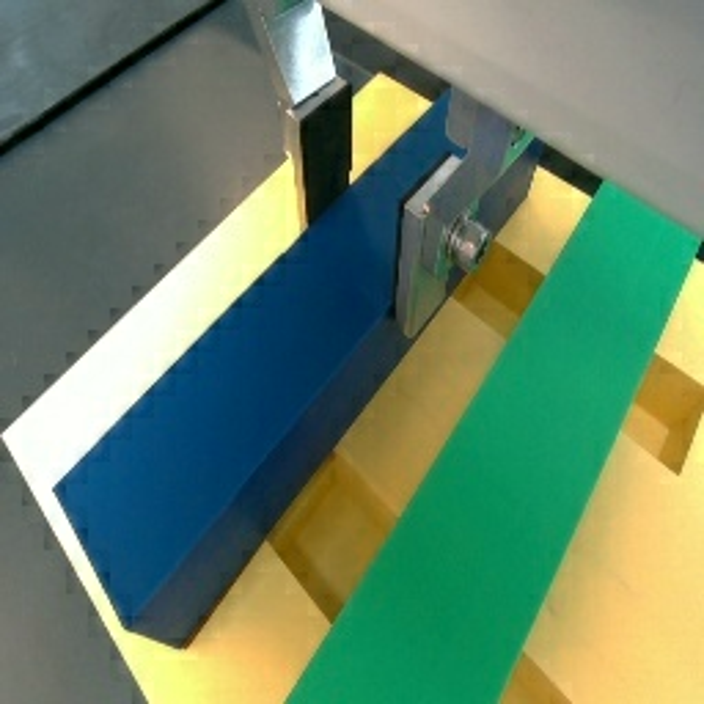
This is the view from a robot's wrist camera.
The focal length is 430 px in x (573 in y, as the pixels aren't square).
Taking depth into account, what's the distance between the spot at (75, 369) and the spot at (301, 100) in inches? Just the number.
4.7

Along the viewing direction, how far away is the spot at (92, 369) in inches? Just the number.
6.7

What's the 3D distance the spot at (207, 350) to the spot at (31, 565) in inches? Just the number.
5.2

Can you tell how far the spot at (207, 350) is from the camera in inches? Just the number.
5.5

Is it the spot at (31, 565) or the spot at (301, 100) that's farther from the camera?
spot at (31, 565)

